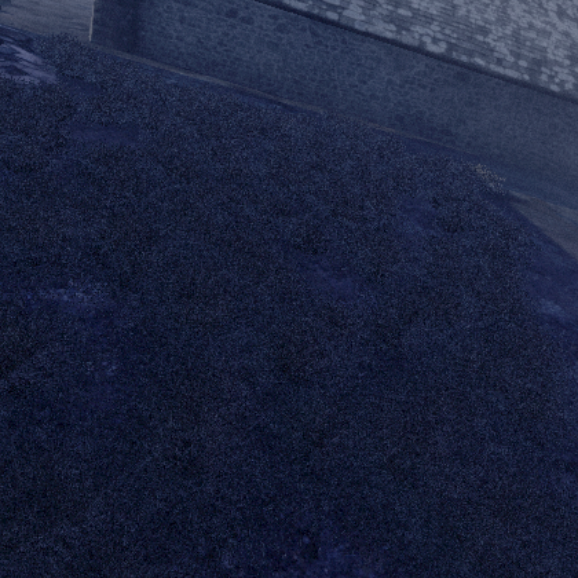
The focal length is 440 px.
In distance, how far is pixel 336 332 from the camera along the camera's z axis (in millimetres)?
4387

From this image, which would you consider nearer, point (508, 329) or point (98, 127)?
point (508, 329)

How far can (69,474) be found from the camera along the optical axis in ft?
8.68

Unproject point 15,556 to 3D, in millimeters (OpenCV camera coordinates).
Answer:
(-1244, 1196, 2149)

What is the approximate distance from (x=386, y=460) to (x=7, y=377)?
8.65 feet

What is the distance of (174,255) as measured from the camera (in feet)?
14.7

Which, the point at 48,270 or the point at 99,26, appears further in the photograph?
the point at 99,26

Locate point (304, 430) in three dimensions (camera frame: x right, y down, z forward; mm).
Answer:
(115, 1029, 3464)

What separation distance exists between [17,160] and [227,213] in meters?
2.72

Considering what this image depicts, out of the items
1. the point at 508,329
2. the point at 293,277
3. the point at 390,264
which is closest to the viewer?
the point at 293,277

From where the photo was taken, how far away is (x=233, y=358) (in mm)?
3603

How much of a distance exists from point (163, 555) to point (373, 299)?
3813 mm

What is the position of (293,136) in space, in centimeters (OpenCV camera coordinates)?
(12, -381, 1055)

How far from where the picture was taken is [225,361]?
11.8ft

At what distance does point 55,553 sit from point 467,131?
17563mm

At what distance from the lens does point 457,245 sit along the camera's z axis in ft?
23.7

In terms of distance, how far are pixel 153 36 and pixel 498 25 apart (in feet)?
41.1

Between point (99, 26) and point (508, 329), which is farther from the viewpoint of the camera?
point (99, 26)

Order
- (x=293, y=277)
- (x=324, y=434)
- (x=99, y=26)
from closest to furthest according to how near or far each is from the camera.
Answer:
(x=324, y=434) → (x=293, y=277) → (x=99, y=26)

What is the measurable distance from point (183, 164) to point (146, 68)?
889 centimetres

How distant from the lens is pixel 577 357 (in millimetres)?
6008

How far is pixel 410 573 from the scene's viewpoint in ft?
9.81

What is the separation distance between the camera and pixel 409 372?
4187 mm
